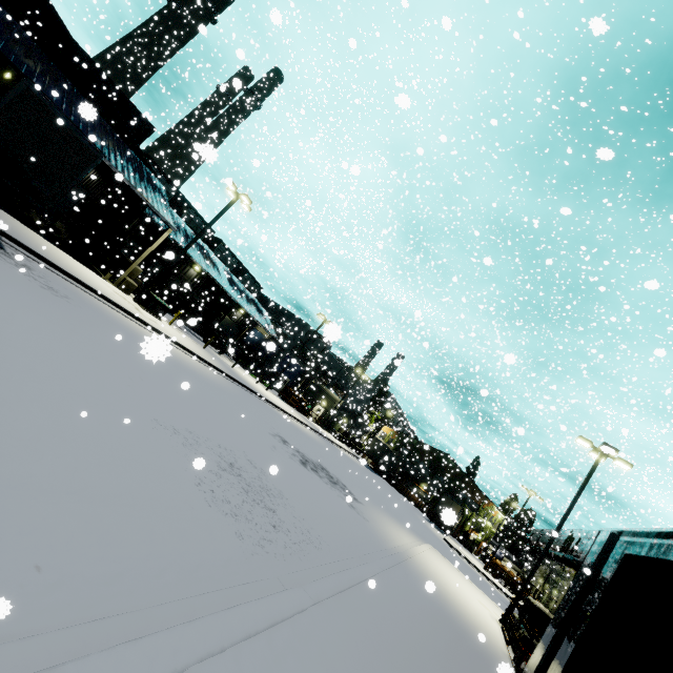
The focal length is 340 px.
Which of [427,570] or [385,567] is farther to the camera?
[427,570]

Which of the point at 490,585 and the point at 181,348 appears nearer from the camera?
the point at 181,348

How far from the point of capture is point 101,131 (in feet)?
69.9

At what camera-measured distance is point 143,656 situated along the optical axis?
2623 mm

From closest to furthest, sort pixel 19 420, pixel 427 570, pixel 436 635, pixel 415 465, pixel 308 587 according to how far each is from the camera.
pixel 19 420 < pixel 308 587 < pixel 436 635 < pixel 427 570 < pixel 415 465

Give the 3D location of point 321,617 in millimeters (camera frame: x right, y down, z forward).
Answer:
(-227, 4186, 5008)

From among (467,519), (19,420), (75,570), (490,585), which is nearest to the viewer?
(75,570)

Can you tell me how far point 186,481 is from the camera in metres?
6.32

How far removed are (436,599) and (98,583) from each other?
36.8 ft

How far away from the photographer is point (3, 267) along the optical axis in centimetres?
955

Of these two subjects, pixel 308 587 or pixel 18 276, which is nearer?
pixel 308 587

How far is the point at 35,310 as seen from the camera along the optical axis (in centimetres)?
838

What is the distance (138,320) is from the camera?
17.2 meters

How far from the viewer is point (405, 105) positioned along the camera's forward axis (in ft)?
10.6

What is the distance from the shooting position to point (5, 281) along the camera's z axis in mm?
8703

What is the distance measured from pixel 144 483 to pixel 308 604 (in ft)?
10.2

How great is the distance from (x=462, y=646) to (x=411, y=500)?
54.8 metres

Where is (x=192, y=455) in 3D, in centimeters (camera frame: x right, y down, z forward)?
(-323, 269, 757)

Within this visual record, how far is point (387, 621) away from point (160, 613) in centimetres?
512

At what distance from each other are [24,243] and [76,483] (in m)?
13.2

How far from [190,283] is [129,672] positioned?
137 ft

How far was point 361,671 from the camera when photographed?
179 inches

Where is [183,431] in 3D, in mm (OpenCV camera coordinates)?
(-3854, 2397, 8477)
